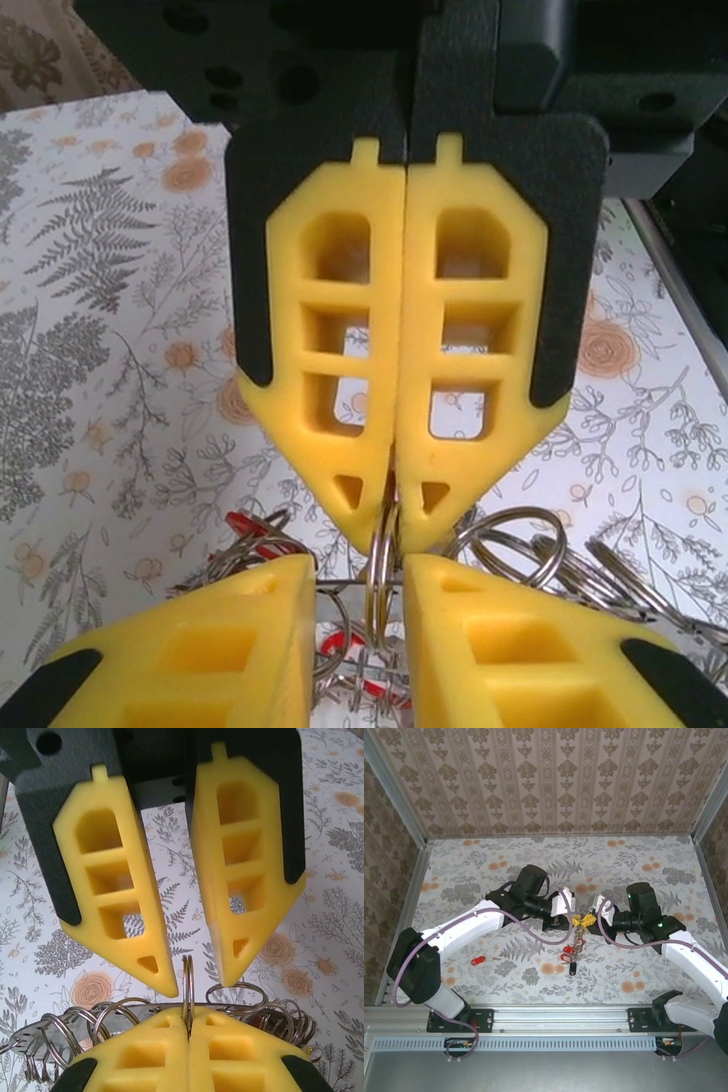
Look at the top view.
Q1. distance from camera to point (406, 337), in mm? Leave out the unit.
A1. 89

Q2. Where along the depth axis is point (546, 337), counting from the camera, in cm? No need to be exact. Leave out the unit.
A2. 9

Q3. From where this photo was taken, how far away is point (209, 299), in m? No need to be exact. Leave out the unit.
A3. 0.39

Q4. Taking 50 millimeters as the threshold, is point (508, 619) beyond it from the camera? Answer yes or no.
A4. Yes

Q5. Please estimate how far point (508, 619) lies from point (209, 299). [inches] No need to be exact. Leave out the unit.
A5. 14

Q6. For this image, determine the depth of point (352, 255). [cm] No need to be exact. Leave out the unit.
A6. 10

